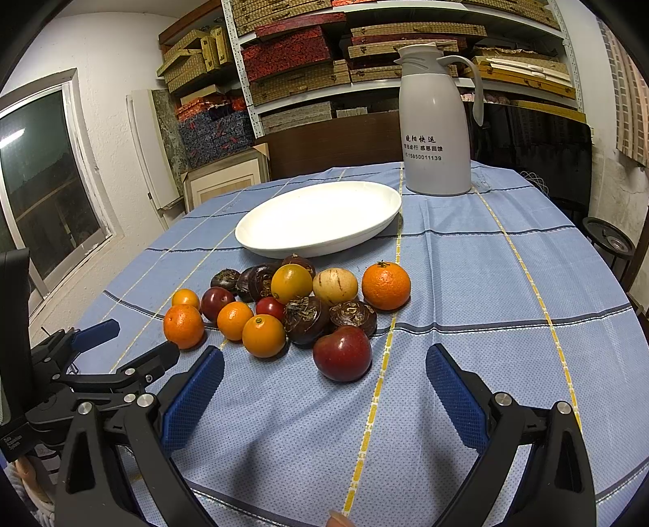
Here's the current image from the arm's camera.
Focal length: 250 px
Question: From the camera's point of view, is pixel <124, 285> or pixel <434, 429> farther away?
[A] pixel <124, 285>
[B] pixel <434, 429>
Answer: A

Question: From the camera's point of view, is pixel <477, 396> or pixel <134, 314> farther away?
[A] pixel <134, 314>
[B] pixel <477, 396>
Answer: A

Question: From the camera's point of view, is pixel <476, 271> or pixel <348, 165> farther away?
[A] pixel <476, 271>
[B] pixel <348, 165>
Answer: B

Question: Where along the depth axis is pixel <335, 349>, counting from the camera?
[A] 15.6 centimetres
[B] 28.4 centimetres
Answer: A

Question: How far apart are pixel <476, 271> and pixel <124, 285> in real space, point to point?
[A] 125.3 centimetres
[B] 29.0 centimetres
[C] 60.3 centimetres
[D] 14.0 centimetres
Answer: C

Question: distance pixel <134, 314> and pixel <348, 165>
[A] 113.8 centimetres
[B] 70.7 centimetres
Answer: A

